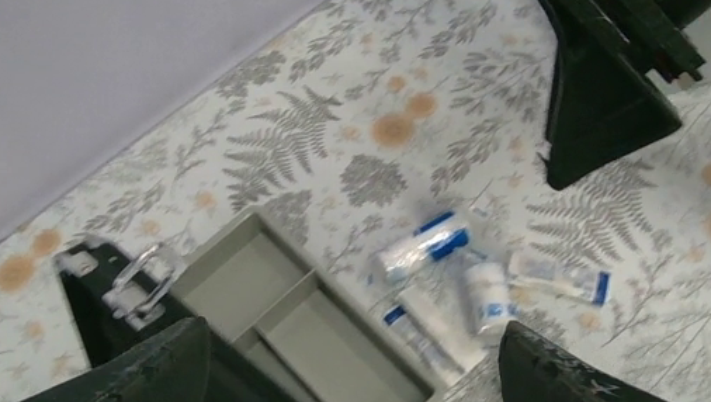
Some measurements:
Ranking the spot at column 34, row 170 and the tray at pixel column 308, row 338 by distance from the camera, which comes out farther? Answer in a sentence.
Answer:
For the spot at column 34, row 170 versus the tray at pixel column 308, row 338, the deeper object is the spot at column 34, row 170.
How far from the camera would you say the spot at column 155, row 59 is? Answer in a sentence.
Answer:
From the lens, the spot at column 155, row 59 is about 605 mm away.
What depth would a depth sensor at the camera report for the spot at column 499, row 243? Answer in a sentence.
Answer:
The distance between the lens and the spot at column 499, row 243 is 525 mm.
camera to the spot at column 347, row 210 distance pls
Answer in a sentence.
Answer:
The spot at column 347, row 210 has a depth from the camera of 561 mm.
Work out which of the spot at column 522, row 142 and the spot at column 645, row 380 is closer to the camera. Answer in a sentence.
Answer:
Of the spot at column 522, row 142 and the spot at column 645, row 380, the one in front from the camera's view is the spot at column 645, row 380.
